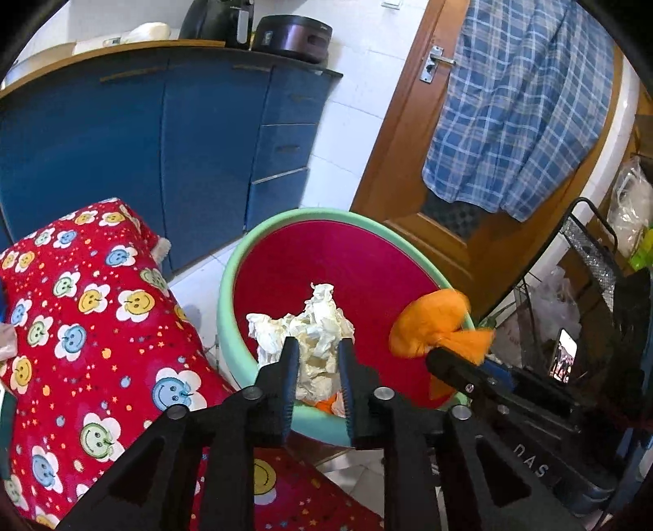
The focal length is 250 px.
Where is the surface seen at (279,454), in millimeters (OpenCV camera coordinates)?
(-27, 114, 134)

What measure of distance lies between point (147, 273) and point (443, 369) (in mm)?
262

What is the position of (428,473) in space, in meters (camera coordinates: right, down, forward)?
(0.026, 0.047, 0.043)

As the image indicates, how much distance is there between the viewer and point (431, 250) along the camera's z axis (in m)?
1.05

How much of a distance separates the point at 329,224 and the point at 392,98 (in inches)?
34.60

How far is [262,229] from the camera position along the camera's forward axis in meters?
0.23

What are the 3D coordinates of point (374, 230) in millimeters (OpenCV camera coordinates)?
(65, -59, 297)

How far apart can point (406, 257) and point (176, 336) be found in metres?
0.26

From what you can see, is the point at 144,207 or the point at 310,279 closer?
the point at 310,279

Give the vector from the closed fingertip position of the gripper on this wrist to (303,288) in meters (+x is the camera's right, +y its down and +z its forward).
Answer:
(-0.022, -0.023, 0.200)

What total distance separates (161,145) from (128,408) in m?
0.65

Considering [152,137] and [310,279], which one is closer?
[310,279]

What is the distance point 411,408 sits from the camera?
0.226 ft

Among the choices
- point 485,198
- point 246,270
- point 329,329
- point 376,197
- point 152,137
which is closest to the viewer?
point 329,329

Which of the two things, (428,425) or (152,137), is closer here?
(428,425)

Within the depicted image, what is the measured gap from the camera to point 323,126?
1028 millimetres

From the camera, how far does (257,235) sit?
0.23m

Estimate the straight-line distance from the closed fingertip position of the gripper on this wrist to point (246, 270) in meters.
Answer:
0.12

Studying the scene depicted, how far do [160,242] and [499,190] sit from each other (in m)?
1.05

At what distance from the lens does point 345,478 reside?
49.5cm

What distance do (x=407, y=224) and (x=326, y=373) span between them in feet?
3.46

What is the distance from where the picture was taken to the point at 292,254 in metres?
0.28

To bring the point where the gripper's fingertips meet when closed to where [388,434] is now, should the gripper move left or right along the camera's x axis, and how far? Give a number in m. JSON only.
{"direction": "right", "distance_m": 0.021}

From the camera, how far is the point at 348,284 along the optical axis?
33.8 centimetres

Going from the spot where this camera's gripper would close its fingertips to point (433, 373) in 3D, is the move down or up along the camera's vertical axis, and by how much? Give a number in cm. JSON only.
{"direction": "down", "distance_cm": 2.4}

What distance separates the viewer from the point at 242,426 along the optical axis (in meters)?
0.06

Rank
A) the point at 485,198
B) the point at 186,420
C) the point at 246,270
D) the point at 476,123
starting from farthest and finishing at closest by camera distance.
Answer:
the point at 485,198, the point at 476,123, the point at 246,270, the point at 186,420
